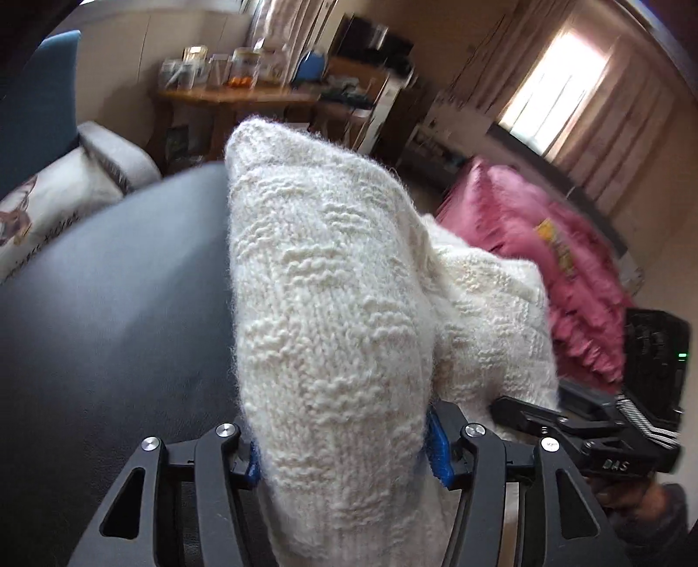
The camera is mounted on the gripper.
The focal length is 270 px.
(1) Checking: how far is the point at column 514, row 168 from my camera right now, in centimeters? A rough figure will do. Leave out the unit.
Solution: 178
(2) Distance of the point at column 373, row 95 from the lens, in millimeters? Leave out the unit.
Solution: 1316
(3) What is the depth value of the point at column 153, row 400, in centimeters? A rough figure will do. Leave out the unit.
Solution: 15
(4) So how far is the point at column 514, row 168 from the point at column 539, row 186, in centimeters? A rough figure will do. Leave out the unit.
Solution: 28
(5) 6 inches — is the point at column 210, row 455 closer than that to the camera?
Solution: Yes.
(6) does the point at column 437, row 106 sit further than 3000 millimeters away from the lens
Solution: No.
